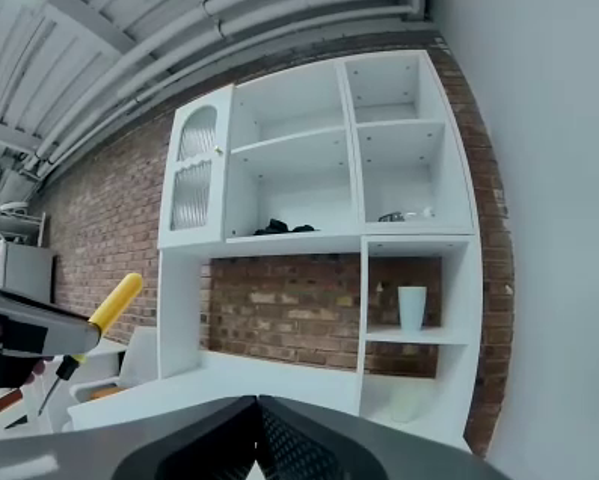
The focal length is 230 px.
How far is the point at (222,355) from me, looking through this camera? 85.7 cm
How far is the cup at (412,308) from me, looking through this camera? 59.7 cm
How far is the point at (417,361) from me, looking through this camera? 75.0 cm
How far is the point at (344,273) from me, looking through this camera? 89.6 cm
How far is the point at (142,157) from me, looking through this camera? 144.1 cm
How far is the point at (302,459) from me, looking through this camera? 5.8 cm
